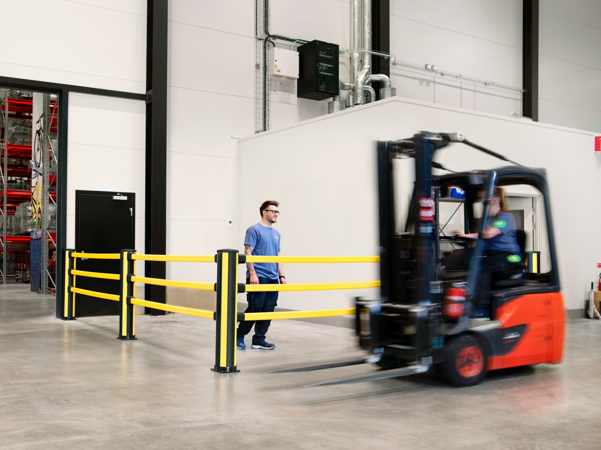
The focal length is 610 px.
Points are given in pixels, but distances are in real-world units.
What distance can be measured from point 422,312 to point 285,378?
1.49m

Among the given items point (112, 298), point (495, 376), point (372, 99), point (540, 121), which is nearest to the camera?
point (495, 376)

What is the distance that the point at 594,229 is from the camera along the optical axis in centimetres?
1170

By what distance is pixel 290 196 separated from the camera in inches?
430

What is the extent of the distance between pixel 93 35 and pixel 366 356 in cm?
763

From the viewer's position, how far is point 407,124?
352 inches

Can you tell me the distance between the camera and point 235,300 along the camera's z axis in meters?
5.68

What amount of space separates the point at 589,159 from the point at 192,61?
7.86 m

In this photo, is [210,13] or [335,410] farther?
[210,13]

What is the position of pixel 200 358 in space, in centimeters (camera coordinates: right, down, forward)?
(-109, 147, 667)

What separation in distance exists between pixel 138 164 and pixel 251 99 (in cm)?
273

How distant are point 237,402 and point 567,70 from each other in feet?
50.6

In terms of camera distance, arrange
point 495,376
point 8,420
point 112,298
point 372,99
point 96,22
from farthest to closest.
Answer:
point 372,99 > point 96,22 > point 112,298 > point 495,376 > point 8,420

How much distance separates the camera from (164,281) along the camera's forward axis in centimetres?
672

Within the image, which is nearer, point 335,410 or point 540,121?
point 335,410

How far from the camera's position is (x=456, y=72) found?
15.0 metres

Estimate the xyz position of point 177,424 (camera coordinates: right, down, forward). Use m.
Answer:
(-0.84, 1.36, 4.13)

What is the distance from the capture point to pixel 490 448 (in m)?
3.68

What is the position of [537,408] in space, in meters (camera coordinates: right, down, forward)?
(1.82, 1.41, 4.65)

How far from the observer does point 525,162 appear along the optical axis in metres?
10.6

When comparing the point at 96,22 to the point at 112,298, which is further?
the point at 96,22

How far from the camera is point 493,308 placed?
217 inches

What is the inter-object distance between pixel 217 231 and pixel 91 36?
416 centimetres
